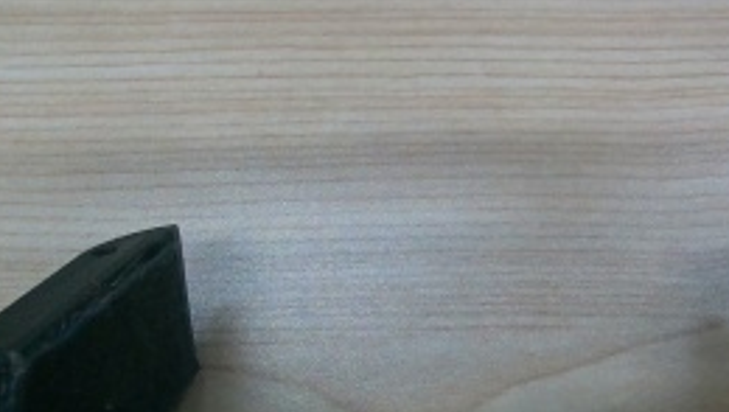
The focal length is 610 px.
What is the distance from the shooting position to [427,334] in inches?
4.83

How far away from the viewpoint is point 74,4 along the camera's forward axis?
0.16 meters

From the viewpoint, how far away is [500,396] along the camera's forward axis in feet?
0.38

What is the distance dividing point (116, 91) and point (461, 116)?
0.08 m

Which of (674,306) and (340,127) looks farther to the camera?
(340,127)

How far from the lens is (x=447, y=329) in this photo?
0.12 metres

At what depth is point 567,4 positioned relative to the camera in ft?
0.51

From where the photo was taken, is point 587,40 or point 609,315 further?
point 587,40

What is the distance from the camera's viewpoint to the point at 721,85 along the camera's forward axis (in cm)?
14.3

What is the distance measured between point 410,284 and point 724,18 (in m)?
0.11

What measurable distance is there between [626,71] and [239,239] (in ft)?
0.33

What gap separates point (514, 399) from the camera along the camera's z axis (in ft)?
0.38

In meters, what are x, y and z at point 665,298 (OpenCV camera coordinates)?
(0.064, 0.020, 0.122)

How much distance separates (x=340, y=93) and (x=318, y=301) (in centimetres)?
5.1

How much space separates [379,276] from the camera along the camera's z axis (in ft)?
0.42

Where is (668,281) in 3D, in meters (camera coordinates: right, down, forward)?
(0.065, 0.016, 0.124)

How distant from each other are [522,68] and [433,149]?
32 mm

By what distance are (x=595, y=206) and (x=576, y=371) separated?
0.04m

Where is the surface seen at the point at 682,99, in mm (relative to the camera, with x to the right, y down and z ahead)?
(77, -26, 142)

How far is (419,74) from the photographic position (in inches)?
5.85

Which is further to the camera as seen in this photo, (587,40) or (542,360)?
(587,40)
